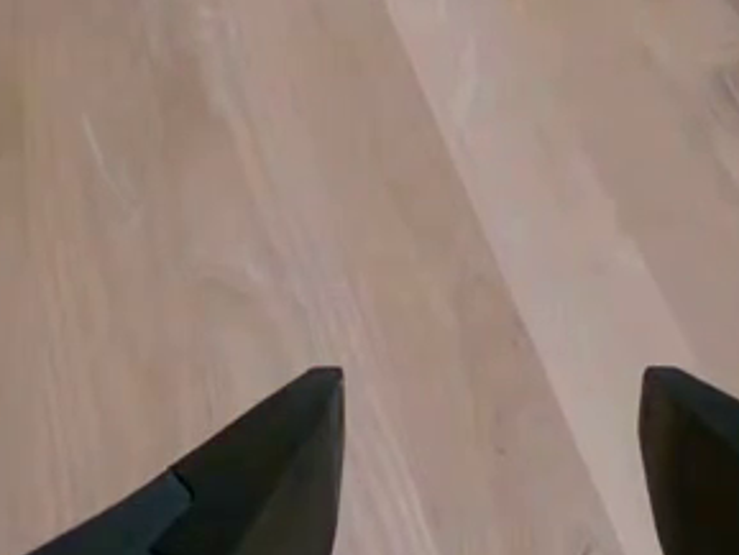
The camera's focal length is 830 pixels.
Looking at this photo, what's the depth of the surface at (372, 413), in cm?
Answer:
around 24 cm
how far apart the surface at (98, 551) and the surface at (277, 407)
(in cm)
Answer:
around 3 cm
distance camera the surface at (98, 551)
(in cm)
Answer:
around 6 cm
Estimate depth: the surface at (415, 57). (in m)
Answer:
around 0.31 m
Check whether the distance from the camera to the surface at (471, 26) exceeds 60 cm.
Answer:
nope
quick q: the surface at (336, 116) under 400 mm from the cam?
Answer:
yep
